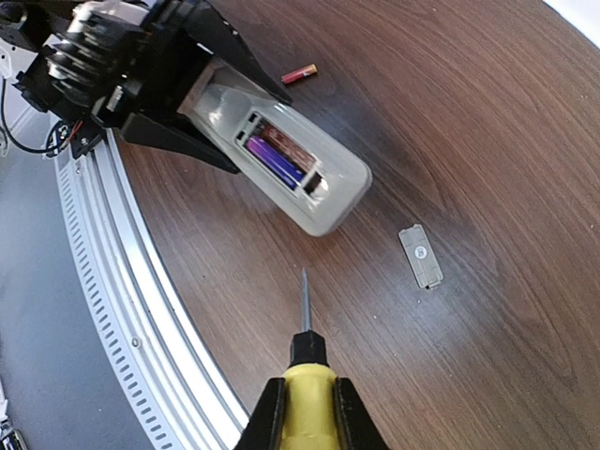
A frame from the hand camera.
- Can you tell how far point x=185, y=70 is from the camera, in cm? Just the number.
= 18.8
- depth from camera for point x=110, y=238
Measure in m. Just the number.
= 0.350
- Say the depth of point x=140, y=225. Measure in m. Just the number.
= 0.347
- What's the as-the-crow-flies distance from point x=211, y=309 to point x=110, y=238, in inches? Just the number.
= 6.8
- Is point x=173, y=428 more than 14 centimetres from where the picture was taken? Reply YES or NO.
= YES.
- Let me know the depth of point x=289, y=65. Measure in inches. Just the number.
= 14.7
